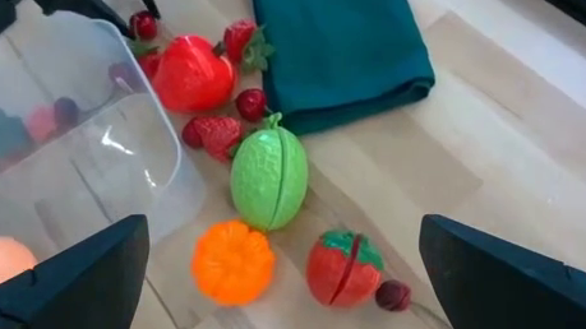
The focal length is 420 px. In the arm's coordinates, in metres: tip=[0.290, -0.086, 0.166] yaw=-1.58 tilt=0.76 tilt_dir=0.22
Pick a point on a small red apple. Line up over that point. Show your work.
Small red apple: pixel (344, 267)
Going straight down, the gripper lands at: (327, 283)
Gap right in the image ≈ 0.011 m
Gap up in the image ≈ 0.008 m
Image right, in the arm's axes = (cos(yaw), sin(yaw)) = (cos(-1.58), sin(-1.58)) = (-0.009, -1.000)
Image up, in the arm's axes = (-sin(yaw), cos(yaw)) = (1.000, -0.009)
Move = gap right × image right + gap up × image up = 0.011 × (-0.009, -1.000) + 0.008 × (1.000, -0.009) = (0.008, -0.011) m
Target = tip + move = (0.290, -0.086) + (0.008, -0.011) = (0.298, -0.097) m
Length of the move = √(0.008² + (-0.011)²) = 0.014 m
Lined up before the move (within 0.02 m)? 0.014 < 0.02, so yes
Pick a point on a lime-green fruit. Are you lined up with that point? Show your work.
Lime-green fruit: pixel (270, 179)
Going straight down, the gripper lands at: (327, 283)
Gap right in the image ≈ -0.031 m
Gap up in the image ≈ 0.062 m
Image right, in the arm's axes = (cos(yaw), sin(yaw)) = (cos(-1.58), sin(-1.58)) = (-0.009, -1.000)
Image up, in the arm's axes = (-sin(yaw), cos(yaw)) = (1.000, -0.009)
Move = gap right × image right + gap up × image up = -0.031 × (-0.009, -1.000) + 0.062 × (1.000, -0.009) = (0.062, 0.030) m
Target = tip + move = (0.290, -0.086) + (0.062, 0.030) = (0.352, -0.056) m
Length of the move = √(0.062² + 0.030²) = 0.069 m
Lined up (within 0.02 m)? 0.069 ≥ 0.02, so no
